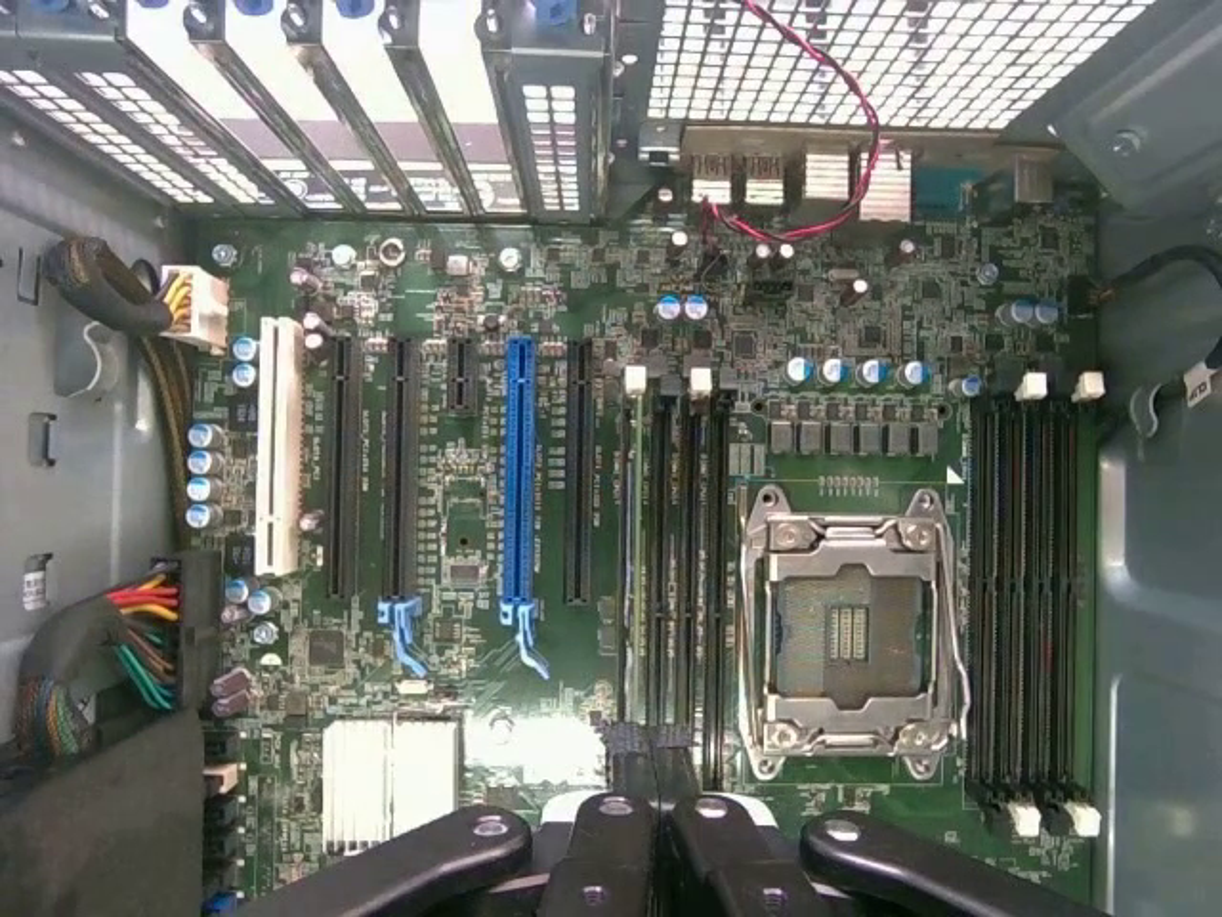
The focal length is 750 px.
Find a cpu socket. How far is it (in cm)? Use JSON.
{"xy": [850, 663], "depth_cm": 26.4}
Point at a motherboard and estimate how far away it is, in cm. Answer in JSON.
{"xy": [541, 488], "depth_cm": 26.5}
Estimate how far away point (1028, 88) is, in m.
0.208
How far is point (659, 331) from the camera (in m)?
0.267
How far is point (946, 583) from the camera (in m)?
0.264
